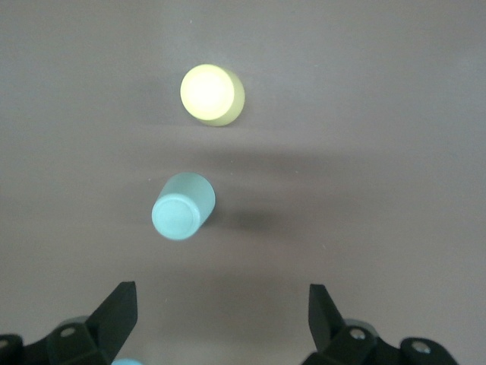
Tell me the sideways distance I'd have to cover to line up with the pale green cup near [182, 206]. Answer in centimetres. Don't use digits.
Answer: left: six centimetres
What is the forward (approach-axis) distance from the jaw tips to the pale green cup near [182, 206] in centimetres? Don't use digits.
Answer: seventeen centimetres
